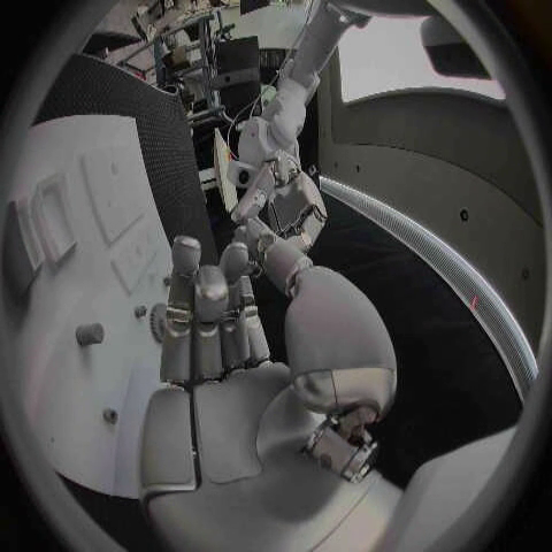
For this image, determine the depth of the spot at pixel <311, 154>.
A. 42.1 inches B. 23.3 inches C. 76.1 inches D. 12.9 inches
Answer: C
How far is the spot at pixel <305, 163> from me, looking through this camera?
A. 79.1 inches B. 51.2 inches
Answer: A
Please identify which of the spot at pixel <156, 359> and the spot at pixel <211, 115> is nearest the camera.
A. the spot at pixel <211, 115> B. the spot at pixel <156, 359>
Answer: B
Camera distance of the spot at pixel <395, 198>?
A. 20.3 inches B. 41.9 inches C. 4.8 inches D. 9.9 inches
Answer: B
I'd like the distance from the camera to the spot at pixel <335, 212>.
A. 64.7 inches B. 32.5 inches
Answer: A
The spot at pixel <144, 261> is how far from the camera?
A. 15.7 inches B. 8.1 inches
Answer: B
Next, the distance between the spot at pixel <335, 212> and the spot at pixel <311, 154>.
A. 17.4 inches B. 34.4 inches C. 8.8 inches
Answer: B
